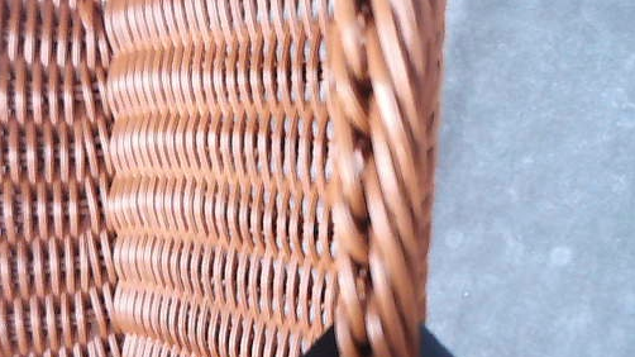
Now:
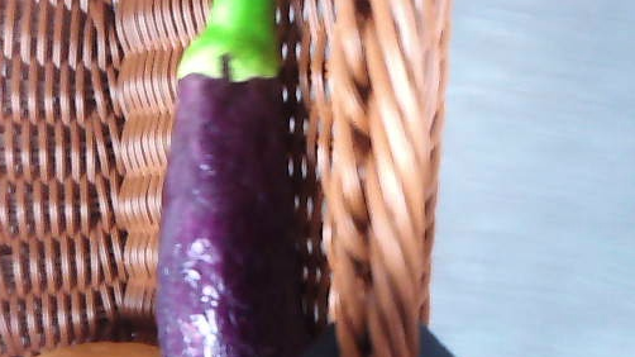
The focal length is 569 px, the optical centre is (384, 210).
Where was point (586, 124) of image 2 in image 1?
out of view
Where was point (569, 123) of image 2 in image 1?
out of view
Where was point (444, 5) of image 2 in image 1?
moved
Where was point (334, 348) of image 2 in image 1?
on the gripper
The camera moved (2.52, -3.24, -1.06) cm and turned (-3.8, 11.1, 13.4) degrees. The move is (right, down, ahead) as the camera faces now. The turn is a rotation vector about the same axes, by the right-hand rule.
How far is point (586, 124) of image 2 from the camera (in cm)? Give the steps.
Match in image 1: out of view, so can't triangulate
Depth by eye ≈ 29.8 cm
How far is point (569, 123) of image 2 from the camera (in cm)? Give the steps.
Match in image 1: out of view, so can't triangulate
Depth by eye ≈ 30.1 cm
